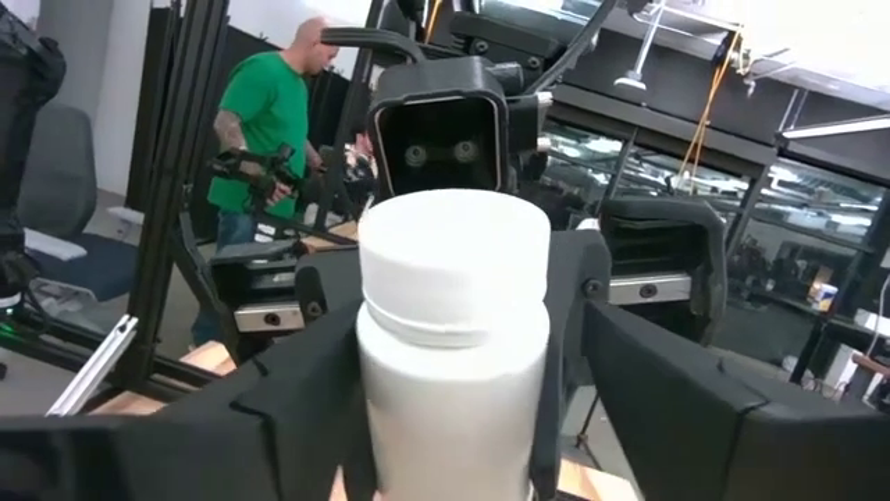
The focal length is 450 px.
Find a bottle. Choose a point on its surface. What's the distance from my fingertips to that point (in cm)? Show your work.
Where the fingertips would meet: pixel (486, 324), depth: about 10.9 cm
Bottle: pixel (452, 324), depth: about 7.5 cm
Ahead = object depth - fingertip depth = 7.5 - 10.9 = -3.4 cm
Right of the fingertips: about -0.9 cm
Down from the fingertips: about -0.6 cm
Distance = sqrt(ahead^2 + right^2 + down^2) = sqrt((-3.4)^2 + (-0.9)^2 + (-0.6)^2) = 3.6 cm
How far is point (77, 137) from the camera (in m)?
1.932
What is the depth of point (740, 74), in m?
3.975
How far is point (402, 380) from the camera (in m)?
0.080
